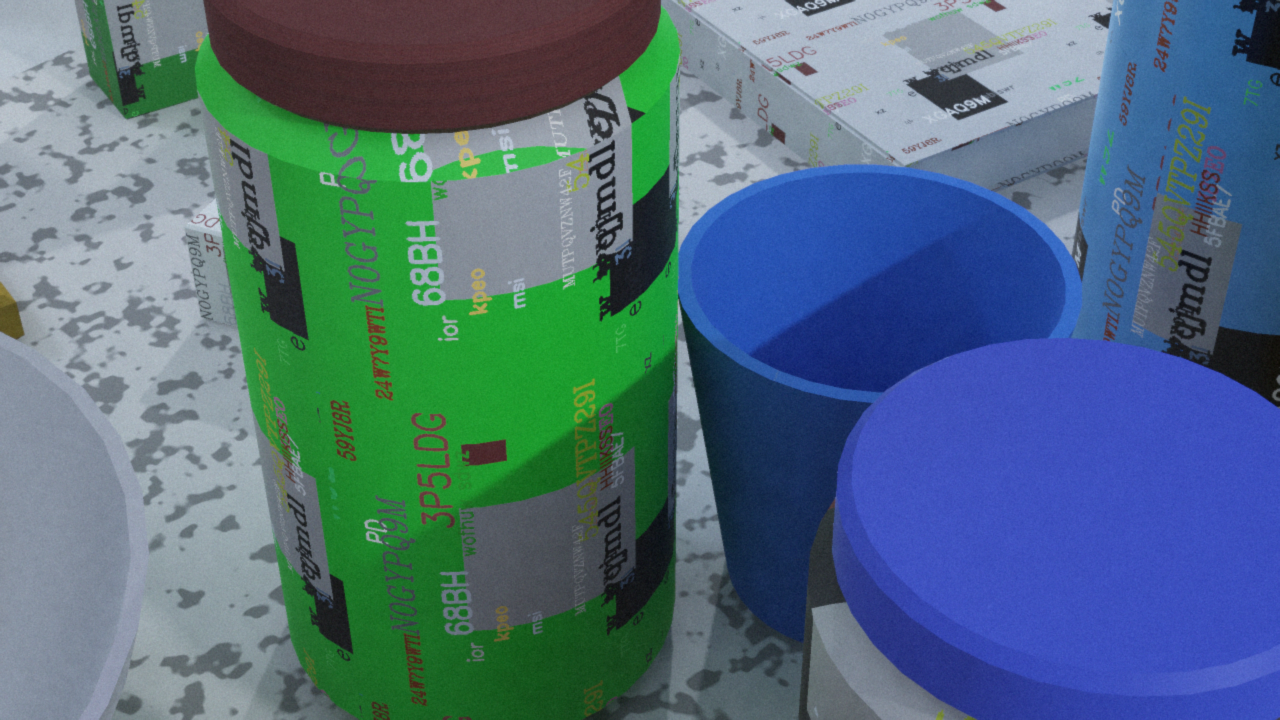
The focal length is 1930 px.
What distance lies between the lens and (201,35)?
1.801ft

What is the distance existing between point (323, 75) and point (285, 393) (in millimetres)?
66

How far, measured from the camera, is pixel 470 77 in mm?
279

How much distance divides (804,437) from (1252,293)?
119 mm

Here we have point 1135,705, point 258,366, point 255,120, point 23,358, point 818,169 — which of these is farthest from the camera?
point 818,169

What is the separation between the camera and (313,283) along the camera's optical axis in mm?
302

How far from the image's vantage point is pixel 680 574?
407 mm

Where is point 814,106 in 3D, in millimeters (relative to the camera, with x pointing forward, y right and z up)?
(519, 47, 68)

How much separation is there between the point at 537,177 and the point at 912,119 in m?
0.241

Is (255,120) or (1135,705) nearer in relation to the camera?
(1135,705)

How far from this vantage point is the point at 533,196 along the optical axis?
0.291m

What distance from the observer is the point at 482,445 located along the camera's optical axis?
31.8 centimetres

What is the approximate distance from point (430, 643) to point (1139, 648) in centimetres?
14.4

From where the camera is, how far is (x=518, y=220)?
293 mm

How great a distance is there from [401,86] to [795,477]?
11.6cm

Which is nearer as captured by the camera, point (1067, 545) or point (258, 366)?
point (1067, 545)

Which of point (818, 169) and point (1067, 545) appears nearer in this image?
point (1067, 545)

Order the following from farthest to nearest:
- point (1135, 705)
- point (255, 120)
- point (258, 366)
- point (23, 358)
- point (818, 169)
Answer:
point (818, 169)
point (23, 358)
point (258, 366)
point (255, 120)
point (1135, 705)

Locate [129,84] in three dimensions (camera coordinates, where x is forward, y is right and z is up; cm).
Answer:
(54.5, -14.4, 7.8)

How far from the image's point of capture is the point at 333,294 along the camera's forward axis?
11.88 inches

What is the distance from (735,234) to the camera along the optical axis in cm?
38.5

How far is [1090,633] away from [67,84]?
1.337 feet

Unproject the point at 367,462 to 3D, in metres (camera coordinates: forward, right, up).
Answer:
(0.322, -0.045, -0.017)
